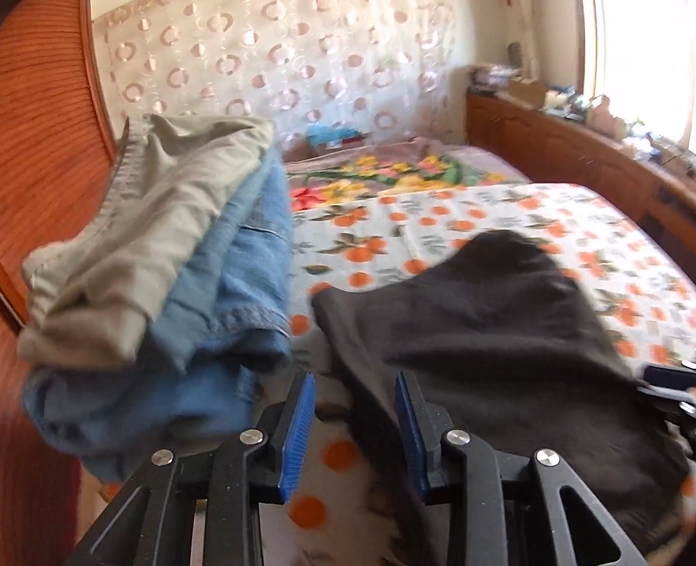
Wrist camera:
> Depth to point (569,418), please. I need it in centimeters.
Roughly 13 centimeters.
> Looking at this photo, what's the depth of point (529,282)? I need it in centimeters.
Looks like 20 centimeters.
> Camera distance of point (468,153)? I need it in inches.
That's 49 inches.
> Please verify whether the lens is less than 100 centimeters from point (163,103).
no
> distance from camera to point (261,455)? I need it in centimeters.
It's 7 centimeters away.
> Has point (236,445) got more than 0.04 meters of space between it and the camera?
yes
